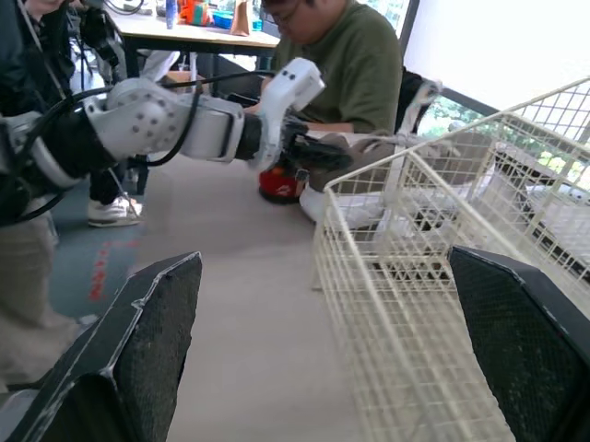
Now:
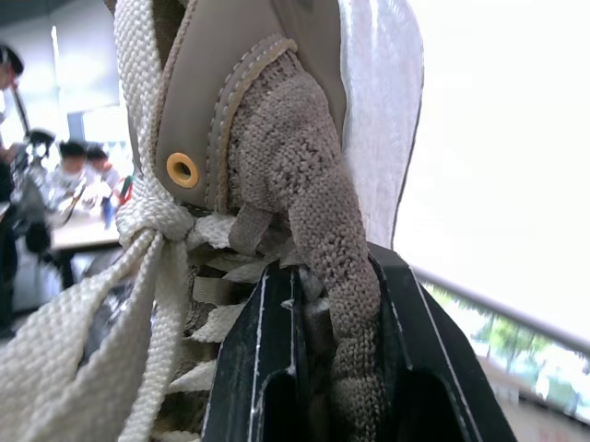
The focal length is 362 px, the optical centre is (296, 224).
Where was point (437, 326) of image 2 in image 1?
on the gripper
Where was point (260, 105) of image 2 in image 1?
out of view
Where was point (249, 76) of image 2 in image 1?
out of view
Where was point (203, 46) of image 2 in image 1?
out of view
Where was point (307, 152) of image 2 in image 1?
out of view
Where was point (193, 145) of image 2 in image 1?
out of view
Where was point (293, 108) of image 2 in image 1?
out of view
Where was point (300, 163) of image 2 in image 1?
out of view
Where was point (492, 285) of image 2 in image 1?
out of view
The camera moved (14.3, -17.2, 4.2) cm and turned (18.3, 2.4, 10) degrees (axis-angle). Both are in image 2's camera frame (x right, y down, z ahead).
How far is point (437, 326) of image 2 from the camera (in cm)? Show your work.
In image 1: it moves with the camera, so can't triangulate
Depth by eye ≈ 6.3 cm
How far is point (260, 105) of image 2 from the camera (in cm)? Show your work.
In image 1: out of view, so can't triangulate
Depth by eye ≈ 7.0 cm
